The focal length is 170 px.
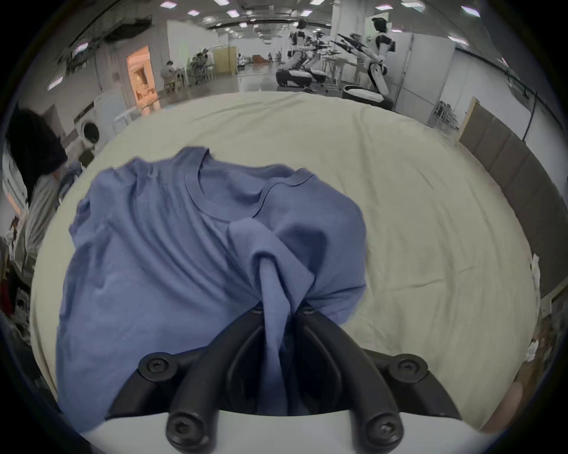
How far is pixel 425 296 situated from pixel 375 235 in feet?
0.29

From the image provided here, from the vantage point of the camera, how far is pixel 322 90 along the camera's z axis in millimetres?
2679

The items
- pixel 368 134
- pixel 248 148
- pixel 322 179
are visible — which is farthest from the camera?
pixel 368 134

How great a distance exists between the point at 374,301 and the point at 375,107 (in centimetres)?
81.4

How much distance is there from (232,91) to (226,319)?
13.297 feet

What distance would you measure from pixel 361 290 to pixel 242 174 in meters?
0.17

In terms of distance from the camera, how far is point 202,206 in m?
0.16

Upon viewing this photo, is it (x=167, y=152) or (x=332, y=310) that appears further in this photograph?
(x=167, y=152)

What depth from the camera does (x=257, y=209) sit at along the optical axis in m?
0.15

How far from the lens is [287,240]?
0.12 m

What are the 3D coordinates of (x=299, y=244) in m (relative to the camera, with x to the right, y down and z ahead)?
(0.011, 0.012, 0.121)

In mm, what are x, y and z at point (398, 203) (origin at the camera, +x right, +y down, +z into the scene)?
(159, -34, 197)

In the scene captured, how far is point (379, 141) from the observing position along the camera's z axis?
1.024 feet

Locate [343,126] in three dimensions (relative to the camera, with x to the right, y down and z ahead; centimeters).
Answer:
(14.0, -24.3, 33.9)

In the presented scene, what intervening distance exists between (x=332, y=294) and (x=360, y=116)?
543 millimetres

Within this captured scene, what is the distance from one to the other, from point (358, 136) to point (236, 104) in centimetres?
38.7

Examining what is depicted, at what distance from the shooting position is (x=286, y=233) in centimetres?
12.3

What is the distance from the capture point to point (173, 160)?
198 millimetres

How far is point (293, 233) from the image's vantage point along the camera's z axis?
122 millimetres

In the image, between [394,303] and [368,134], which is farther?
[368,134]

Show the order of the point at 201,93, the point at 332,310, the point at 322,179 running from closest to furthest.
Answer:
the point at 332,310 → the point at 322,179 → the point at 201,93

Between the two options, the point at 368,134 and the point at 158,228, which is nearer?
the point at 158,228

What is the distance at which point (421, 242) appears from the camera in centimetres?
16.2
